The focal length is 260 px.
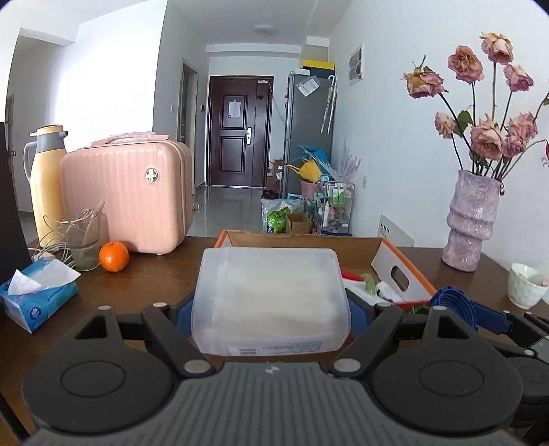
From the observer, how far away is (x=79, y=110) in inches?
87.09

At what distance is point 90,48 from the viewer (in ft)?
6.37

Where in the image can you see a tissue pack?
(38, 295)

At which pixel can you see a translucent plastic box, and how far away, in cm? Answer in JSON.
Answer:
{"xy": [271, 298], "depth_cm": 12.6}

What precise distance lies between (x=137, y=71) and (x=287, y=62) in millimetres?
2851

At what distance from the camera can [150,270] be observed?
46.1 centimetres

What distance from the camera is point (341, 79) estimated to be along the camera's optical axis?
8.057 feet

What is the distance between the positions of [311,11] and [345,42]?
738 mm

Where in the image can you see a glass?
(82, 244)

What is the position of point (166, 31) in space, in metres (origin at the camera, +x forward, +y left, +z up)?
(2.096, 1.221, 2.251)

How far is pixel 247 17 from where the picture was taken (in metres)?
2.59

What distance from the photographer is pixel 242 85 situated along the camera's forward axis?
420.5cm

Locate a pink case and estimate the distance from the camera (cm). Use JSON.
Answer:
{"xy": [127, 199], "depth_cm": 45.6}

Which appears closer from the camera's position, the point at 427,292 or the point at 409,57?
the point at 427,292

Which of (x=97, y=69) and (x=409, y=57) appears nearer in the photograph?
(x=409, y=57)

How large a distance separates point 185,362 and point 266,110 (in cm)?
485.3

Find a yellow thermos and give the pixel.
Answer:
(46, 178)

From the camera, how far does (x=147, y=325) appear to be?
0.263 feet

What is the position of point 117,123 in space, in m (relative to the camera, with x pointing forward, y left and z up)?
(2.315, 1.735, 1.174)

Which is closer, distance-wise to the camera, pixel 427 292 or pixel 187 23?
pixel 427 292

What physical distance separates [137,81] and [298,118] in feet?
6.28

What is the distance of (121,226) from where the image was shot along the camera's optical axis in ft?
1.56

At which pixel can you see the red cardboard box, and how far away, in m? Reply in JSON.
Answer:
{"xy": [405, 271], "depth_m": 0.402}
